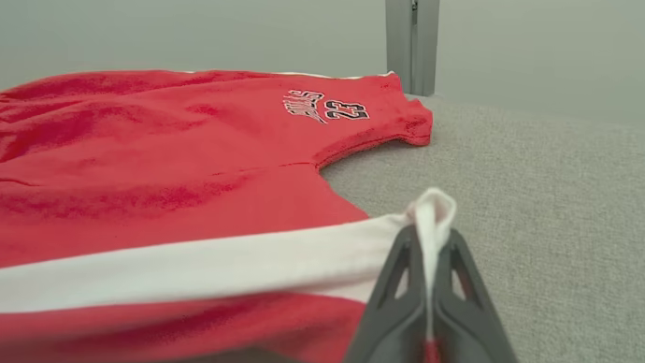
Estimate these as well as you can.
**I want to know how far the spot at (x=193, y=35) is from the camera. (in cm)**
81.7 centimetres

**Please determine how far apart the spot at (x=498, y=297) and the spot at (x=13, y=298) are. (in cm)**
20.1 centimetres

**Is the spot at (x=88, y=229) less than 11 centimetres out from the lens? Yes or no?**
no

